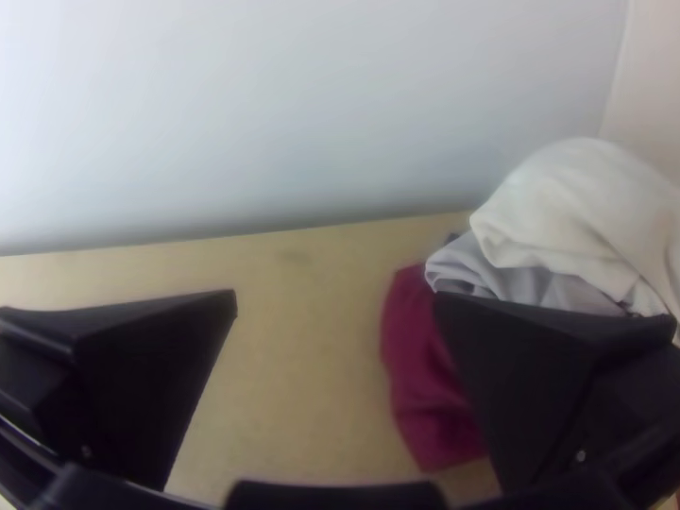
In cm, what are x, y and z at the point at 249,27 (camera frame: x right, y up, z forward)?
(-10.2, 25.1, 28.7)

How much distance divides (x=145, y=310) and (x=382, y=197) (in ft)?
1.527

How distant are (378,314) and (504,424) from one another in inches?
8.77

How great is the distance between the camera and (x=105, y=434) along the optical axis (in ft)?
0.140

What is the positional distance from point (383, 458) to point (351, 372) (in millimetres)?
77

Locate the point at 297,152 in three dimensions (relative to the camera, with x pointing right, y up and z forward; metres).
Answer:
(-0.058, 0.137, 0.419)

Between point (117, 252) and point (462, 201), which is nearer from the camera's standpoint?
point (117, 252)

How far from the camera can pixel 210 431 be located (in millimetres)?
209

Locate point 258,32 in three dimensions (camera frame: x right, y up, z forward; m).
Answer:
(-0.093, 0.247, 0.293)

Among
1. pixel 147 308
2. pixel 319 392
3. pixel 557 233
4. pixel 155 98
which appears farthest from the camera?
pixel 155 98

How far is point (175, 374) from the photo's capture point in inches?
2.70

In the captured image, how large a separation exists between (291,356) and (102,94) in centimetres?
39.0

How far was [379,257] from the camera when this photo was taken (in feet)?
1.106

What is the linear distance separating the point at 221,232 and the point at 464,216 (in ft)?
1.189

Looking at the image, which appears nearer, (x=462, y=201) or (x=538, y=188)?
(x=538, y=188)

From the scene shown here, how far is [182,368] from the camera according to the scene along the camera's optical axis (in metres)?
0.072

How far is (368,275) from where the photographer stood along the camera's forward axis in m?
0.321

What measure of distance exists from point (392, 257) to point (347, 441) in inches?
7.55

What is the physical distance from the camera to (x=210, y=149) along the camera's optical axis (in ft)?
1.282

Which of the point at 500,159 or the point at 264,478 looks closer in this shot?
the point at 264,478

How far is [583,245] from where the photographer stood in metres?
0.154

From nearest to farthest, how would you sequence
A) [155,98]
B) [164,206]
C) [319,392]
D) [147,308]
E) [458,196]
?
[147,308] < [319,392] < [155,98] < [164,206] < [458,196]

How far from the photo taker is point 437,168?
0.480 meters
